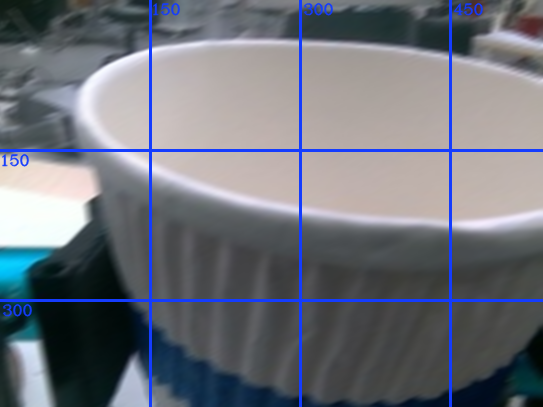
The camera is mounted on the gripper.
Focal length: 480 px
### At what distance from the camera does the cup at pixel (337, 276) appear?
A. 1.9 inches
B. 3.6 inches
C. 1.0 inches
A.

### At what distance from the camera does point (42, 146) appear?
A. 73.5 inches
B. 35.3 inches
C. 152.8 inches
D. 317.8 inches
A.

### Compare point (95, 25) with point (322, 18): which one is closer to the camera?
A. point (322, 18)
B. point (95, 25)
A.

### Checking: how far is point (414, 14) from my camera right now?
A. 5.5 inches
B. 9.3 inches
A.

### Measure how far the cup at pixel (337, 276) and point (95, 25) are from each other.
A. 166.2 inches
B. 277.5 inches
A.

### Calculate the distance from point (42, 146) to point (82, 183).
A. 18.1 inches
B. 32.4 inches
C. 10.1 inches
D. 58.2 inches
D.

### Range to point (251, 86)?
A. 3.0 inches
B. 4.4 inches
B.

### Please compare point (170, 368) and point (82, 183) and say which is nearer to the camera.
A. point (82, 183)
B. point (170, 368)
B.

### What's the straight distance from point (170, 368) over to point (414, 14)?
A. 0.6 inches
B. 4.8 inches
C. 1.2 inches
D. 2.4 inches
B.

